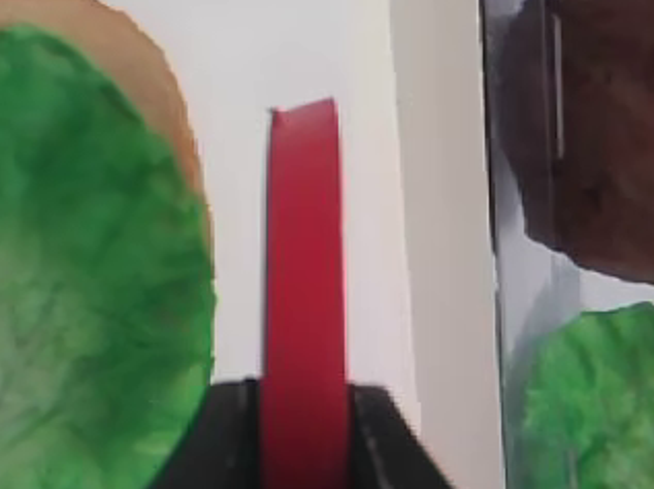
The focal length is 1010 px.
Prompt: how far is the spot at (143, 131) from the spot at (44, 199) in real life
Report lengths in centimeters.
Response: roughly 2.4cm

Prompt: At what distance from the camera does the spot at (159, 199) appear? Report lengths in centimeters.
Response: roughly 20.7cm

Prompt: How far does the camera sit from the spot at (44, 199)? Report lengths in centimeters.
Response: roughly 19.1cm

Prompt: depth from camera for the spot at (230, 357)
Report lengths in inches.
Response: roughly 9.9in

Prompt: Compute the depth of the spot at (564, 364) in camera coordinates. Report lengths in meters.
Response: roughly 0.340m

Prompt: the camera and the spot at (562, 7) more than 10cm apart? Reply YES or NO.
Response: YES

